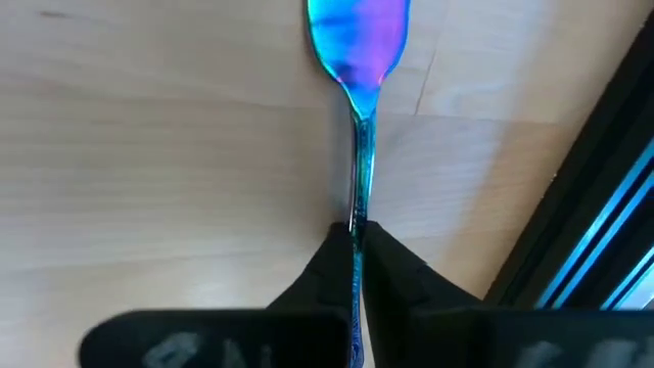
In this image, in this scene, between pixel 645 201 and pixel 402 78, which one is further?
pixel 645 201

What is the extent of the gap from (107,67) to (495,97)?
0.099 metres

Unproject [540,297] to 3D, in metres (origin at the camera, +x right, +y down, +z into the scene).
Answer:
(0.093, 0.049, 0.142)

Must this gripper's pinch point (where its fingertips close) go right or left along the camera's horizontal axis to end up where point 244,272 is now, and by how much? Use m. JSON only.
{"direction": "left", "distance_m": 0.036}

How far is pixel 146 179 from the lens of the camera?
8.0 cm

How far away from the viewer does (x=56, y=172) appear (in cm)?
7.3

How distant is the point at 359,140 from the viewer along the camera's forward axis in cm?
8.6

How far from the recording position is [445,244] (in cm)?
12.5

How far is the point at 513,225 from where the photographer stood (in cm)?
13.2

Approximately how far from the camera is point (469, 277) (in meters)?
0.142

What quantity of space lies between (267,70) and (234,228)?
45 millimetres

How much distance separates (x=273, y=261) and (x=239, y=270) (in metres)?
0.011

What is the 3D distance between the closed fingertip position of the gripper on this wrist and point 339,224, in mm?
10

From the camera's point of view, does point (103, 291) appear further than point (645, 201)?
No

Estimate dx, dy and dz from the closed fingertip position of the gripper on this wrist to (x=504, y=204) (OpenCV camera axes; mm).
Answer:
(56, -11, 15)

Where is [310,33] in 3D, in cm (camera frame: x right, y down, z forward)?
(-0.4, -3.4, 7.3)

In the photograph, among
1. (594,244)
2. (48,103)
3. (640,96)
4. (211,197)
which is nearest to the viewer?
(48,103)

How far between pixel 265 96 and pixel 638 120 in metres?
0.125

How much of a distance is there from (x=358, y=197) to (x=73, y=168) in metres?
0.070

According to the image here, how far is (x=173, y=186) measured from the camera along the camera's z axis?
0.272 feet

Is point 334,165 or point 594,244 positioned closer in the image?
point 334,165

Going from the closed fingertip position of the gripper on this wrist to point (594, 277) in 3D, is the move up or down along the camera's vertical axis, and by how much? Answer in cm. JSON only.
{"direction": "down", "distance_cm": 2.3}

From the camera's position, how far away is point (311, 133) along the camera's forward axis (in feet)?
0.284

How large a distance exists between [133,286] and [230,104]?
61mm

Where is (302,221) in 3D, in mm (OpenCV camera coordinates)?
(-7, 11, 101)

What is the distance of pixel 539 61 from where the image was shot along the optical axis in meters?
0.096

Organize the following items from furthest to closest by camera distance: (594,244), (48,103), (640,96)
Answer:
(594,244), (640,96), (48,103)
